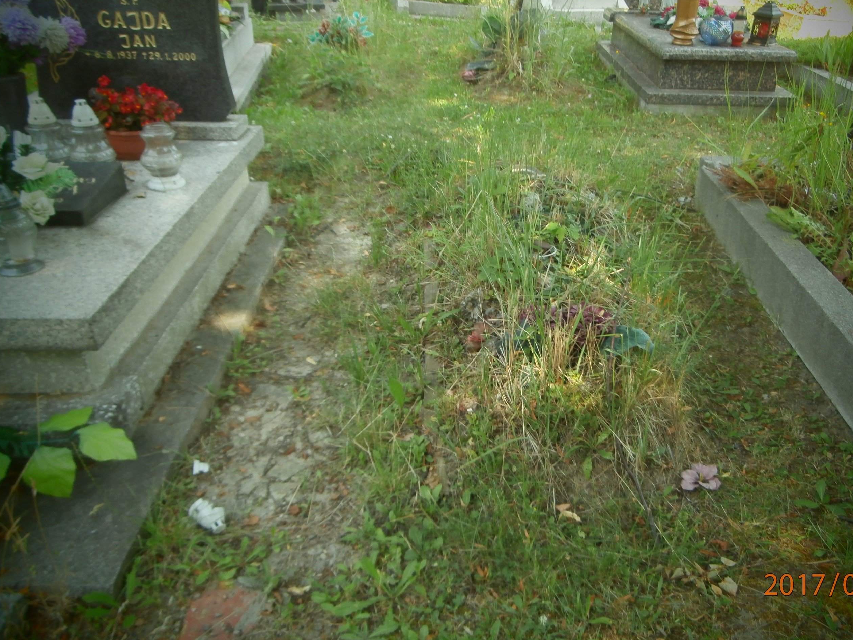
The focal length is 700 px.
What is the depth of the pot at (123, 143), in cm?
257.0
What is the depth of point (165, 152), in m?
2.25
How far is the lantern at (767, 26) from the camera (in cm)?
478.0
